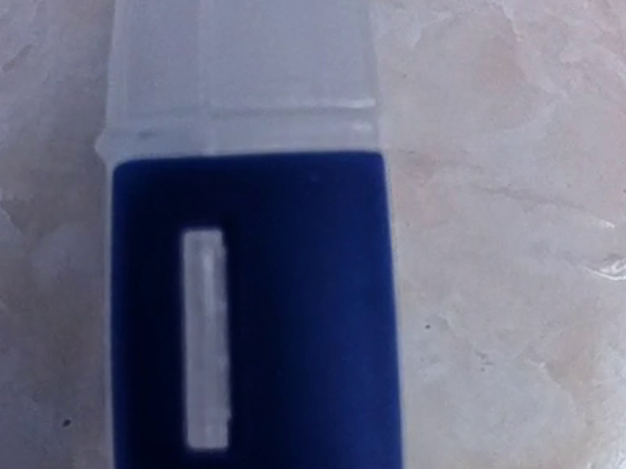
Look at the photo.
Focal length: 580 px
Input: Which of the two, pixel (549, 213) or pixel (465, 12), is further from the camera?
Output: pixel (465, 12)
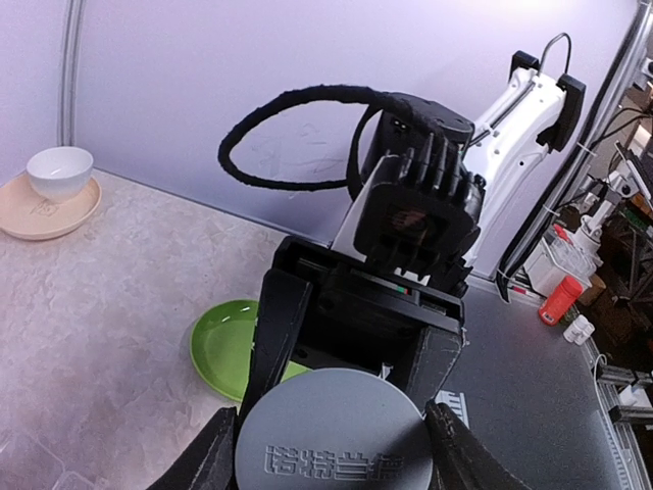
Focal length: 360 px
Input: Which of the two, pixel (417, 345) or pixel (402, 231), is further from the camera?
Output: pixel (417, 345)
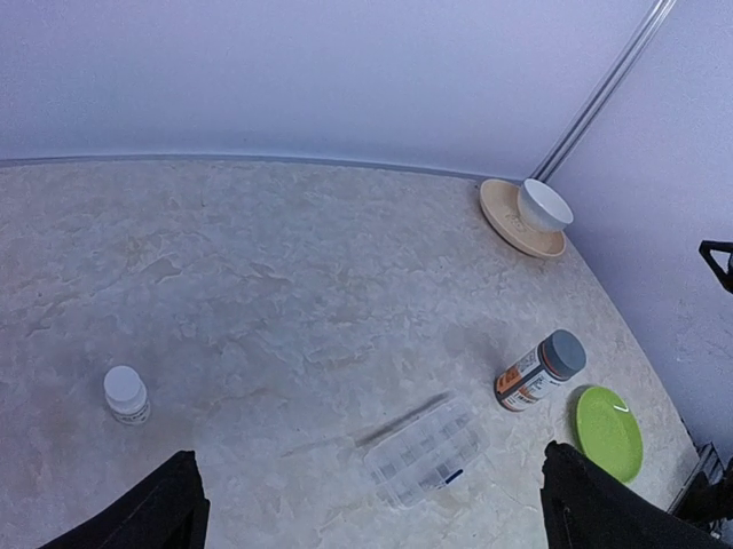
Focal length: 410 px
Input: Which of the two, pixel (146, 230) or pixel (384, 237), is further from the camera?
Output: pixel (384, 237)
